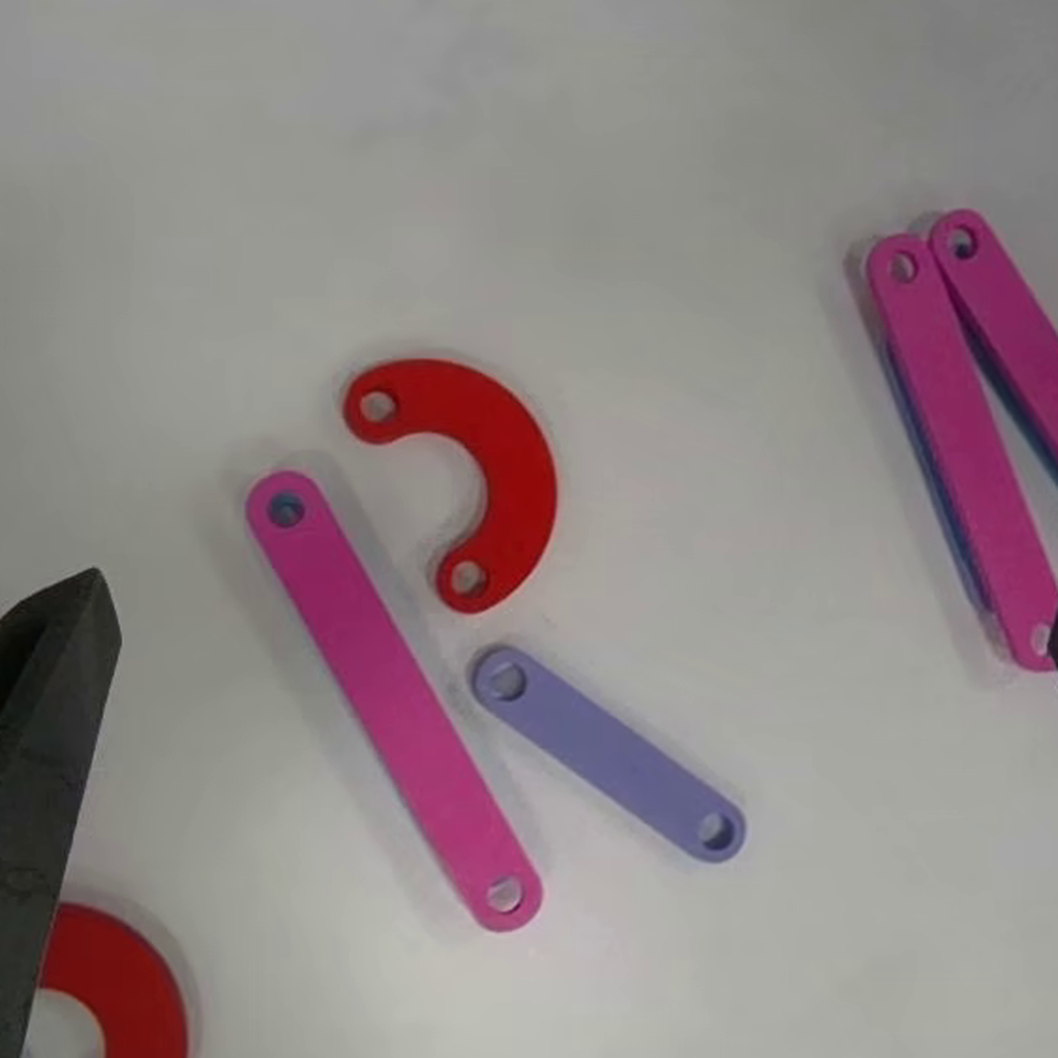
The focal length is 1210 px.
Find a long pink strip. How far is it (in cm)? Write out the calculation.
Pixel: (899, 267)
Opposite edges: (888, 239), (1046, 669)
Size in the image = sqrt((1046 - 888)**2 + (669 - 239)**2) = 458 px
Actual size ~ 12.9 cm
Distance from the camera = focal length * actual size / size in the image = 1210 * 12.9 / 458 = 34.1 cm
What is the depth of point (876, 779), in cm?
34.6
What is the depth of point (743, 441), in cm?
33.9
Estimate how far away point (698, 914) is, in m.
0.336
